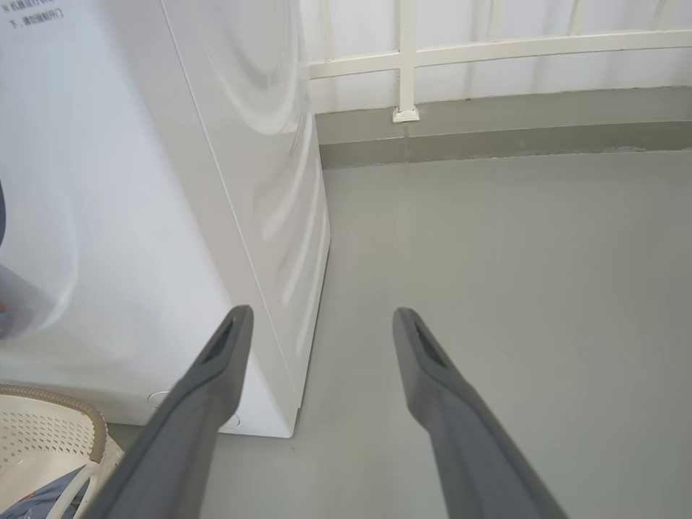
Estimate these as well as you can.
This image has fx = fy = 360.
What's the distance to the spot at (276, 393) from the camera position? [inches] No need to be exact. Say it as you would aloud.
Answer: Fourteen inches.
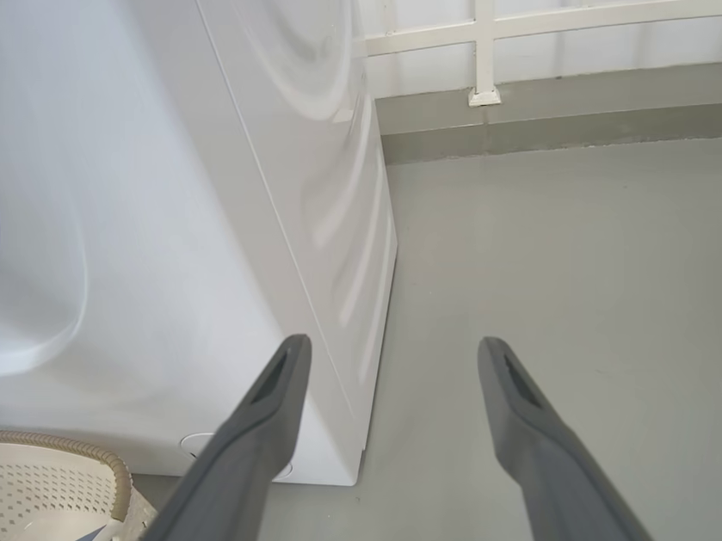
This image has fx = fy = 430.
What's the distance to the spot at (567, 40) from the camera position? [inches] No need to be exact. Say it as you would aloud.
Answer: Thirty-five inches.
